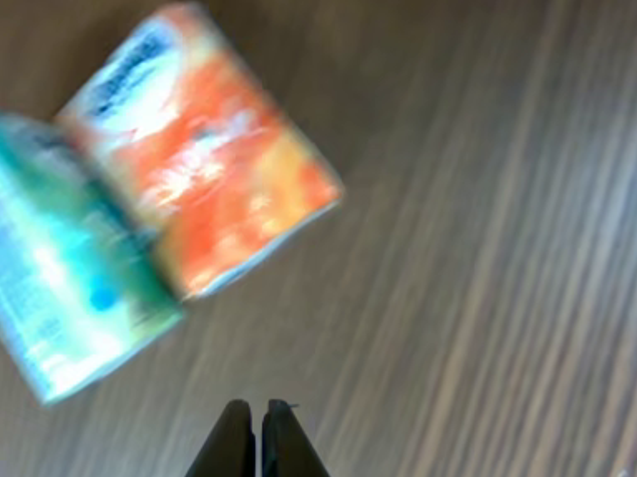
Operator: What is the distance between the camera and point (292, 178)?
[a] 38.8 centimetres [b] 24.2 centimetres [c] 62.4 centimetres [d] 15.0 centimetres
Robot: d
Operator: Determine the distance from point (589, 163) to point (292, 178).
[a] 9.6 centimetres [b] 5.7 centimetres [c] 3.4 centimetres
Robot: a
Operator: Checking: how far is point (412, 60) from point (505, 196)?
[a] 3.2 centimetres [b] 1.2 centimetres [c] 1.9 centimetres [d] 5.3 centimetres
Robot: d
Operator: What's the distance to point (2, 472) from the camera position?
[a] 9.8 centimetres [b] 5.4 centimetres [c] 18.0 centimetres
Robot: c
Operator: Point (476, 351) is how far from the camera?
[a] 38.0 centimetres [b] 17.9 centimetres [c] 26.1 centimetres
Robot: b
